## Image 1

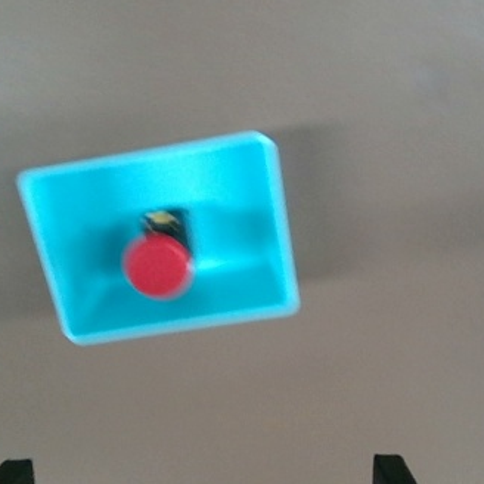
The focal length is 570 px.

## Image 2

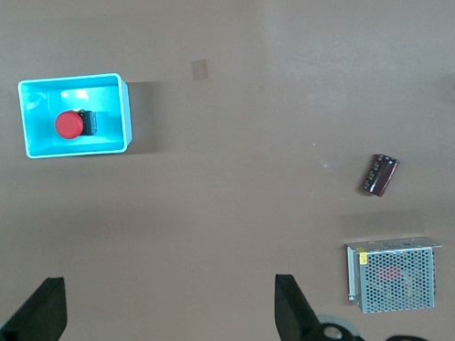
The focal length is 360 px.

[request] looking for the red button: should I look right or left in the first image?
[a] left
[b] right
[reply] [a] left
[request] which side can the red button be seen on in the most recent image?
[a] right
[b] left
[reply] [b] left
